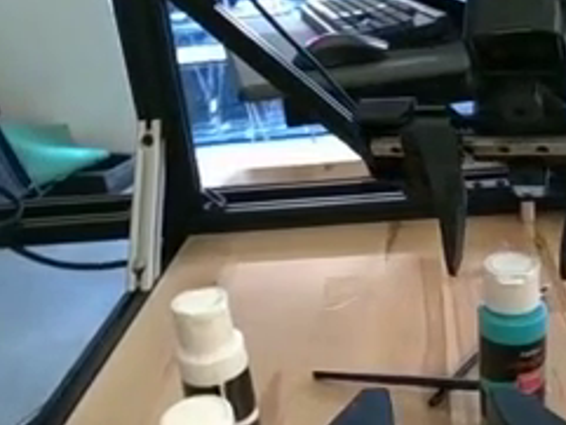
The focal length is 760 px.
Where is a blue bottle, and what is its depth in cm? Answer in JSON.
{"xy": [510, 315], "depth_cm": 36.5}
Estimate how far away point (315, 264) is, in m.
0.624
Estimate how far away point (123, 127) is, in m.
3.556
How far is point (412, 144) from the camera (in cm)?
39.8
